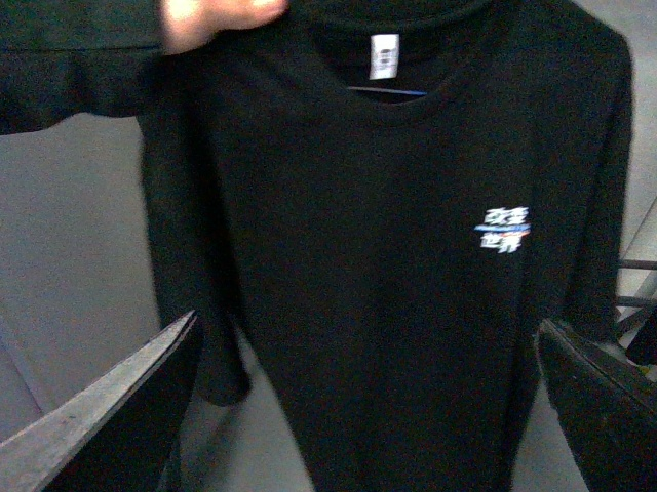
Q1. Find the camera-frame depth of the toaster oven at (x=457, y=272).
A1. I'd need a view that shows the toaster oven, and this one doesn't.

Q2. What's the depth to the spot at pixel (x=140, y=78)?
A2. About 20.8 cm.

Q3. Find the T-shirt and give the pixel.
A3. (x=390, y=287)

